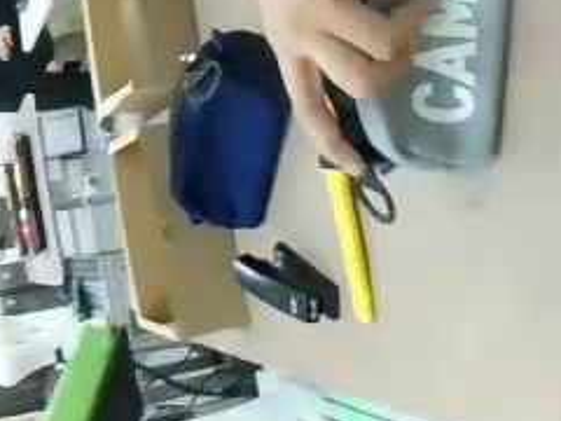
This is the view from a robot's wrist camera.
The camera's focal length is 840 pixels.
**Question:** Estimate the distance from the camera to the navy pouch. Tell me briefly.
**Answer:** Its depth is about 0.750 m.

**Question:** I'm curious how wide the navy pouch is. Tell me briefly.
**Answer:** Approximately 0.108 m.

